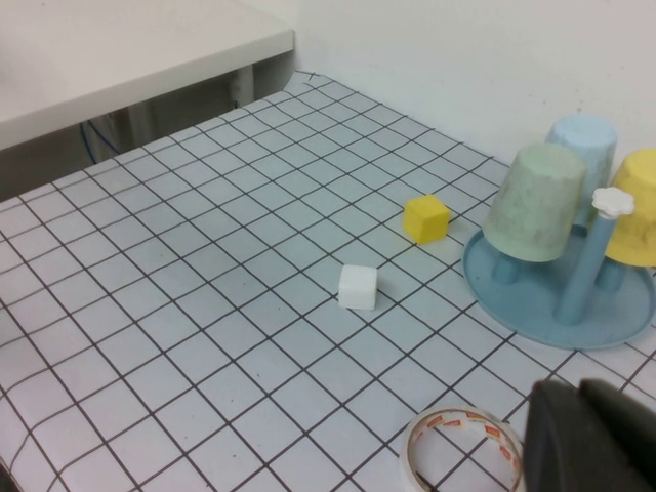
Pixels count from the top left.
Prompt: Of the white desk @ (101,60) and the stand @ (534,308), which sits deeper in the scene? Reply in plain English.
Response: As for the white desk @ (101,60) and the stand @ (534,308), the farther away is the white desk.

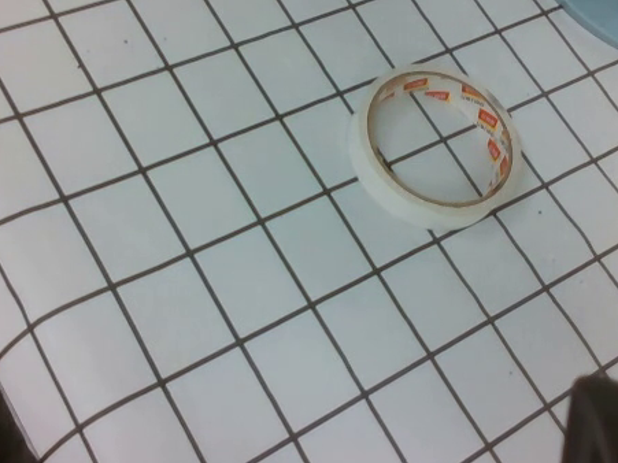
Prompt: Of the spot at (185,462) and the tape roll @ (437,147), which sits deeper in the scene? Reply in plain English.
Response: As for the spot at (185,462) and the tape roll @ (437,147), the farther away is the tape roll @ (437,147).

